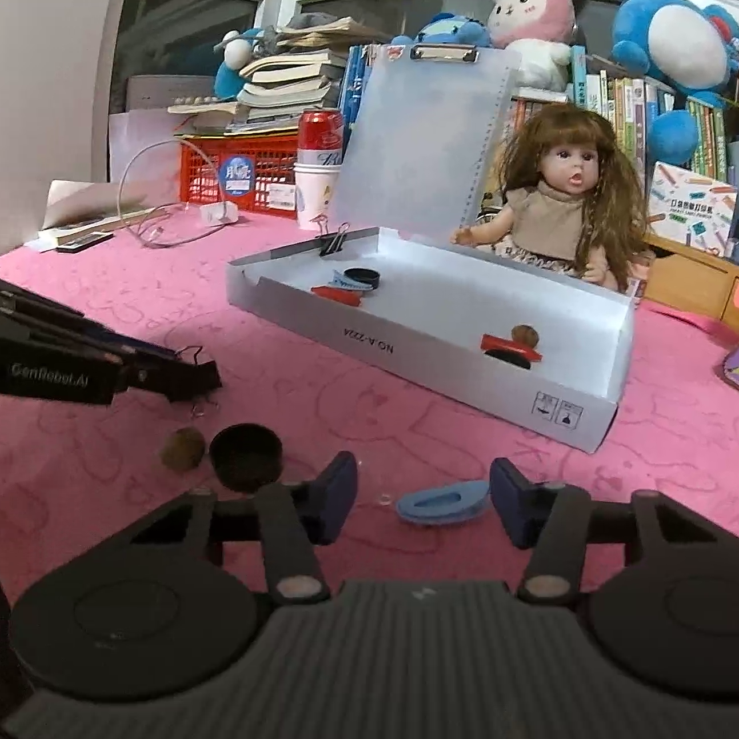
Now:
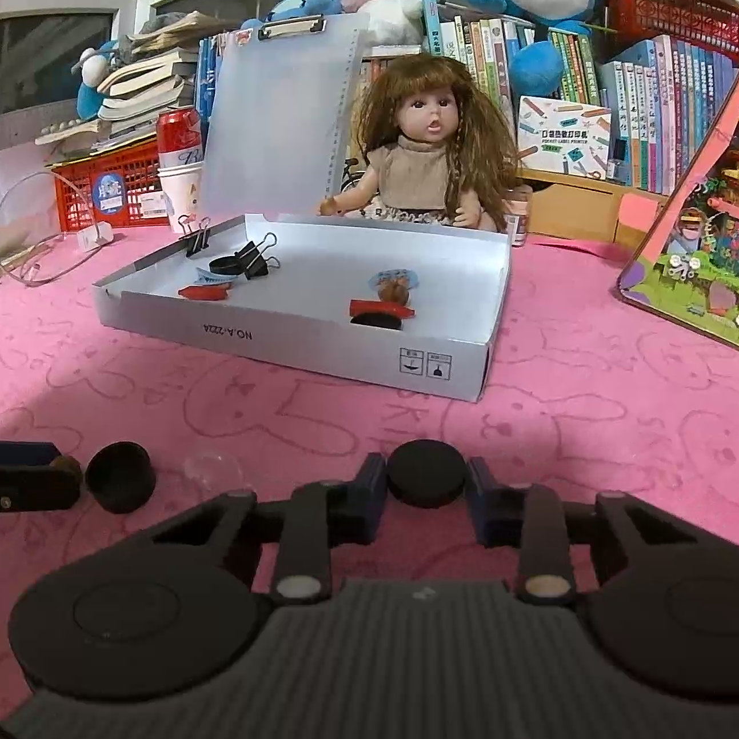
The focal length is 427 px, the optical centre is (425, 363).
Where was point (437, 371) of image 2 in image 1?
[566, 419]
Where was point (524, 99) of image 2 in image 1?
[659, 165]
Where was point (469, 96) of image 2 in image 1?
[611, 155]
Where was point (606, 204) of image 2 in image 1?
[720, 282]
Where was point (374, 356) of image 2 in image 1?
[511, 394]
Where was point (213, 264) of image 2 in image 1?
[352, 271]
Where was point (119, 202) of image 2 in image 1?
[246, 185]
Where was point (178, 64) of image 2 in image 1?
[327, 65]
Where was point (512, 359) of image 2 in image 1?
[626, 420]
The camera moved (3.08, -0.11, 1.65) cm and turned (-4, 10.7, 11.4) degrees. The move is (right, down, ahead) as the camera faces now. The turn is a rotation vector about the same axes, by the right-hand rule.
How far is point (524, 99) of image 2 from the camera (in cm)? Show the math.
Same point in image 1: (659, 165)
Lens distortion: too large to triangulate
Depth ≈ 44.3 cm
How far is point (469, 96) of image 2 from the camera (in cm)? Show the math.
Same point in image 1: (611, 155)
Lens distortion: too large to triangulate
Depth ≈ 39.7 cm
